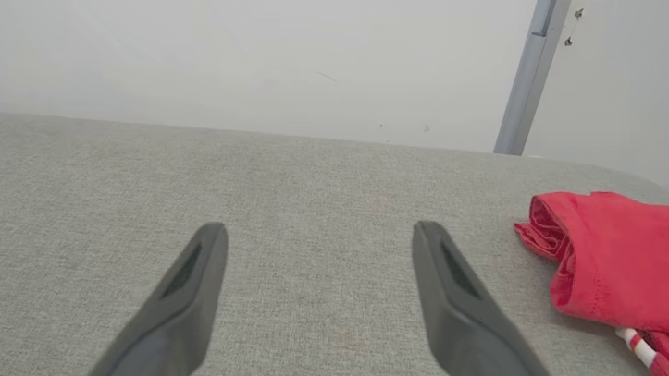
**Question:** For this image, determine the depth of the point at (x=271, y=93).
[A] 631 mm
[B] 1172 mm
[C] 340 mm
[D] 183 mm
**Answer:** [A] 631 mm

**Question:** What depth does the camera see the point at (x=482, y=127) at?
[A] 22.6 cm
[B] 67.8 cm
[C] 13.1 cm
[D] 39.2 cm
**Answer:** [B] 67.8 cm

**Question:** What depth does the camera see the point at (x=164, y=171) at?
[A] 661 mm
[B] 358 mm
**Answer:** [B] 358 mm

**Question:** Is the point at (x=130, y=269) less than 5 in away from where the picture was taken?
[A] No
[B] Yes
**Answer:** [A] No

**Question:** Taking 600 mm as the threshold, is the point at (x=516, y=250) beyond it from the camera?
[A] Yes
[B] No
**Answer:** [B] No

